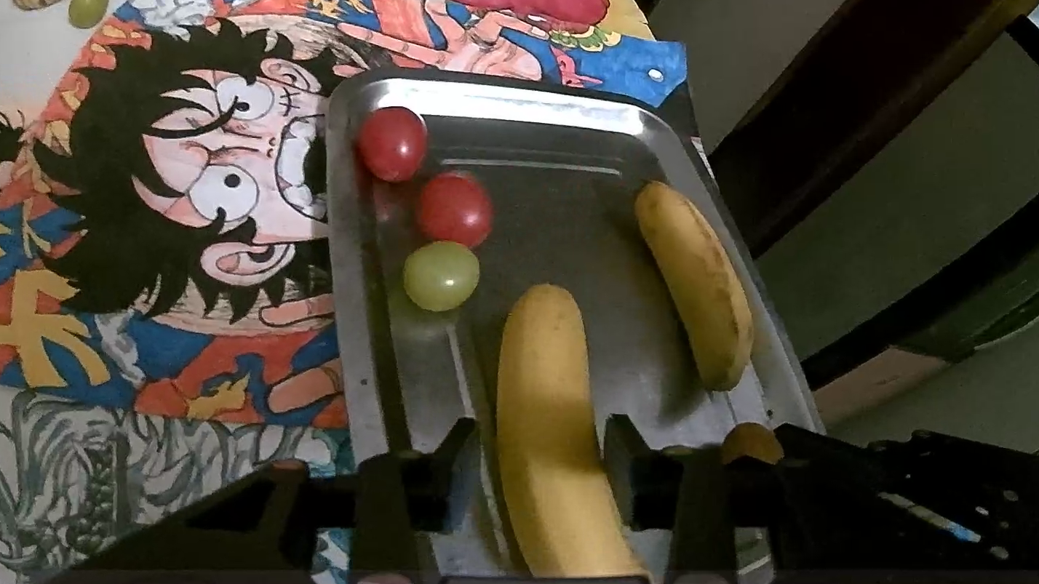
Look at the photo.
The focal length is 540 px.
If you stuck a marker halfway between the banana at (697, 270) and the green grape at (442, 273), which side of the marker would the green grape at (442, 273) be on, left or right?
Left.
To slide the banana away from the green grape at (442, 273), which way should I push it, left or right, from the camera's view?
Right.
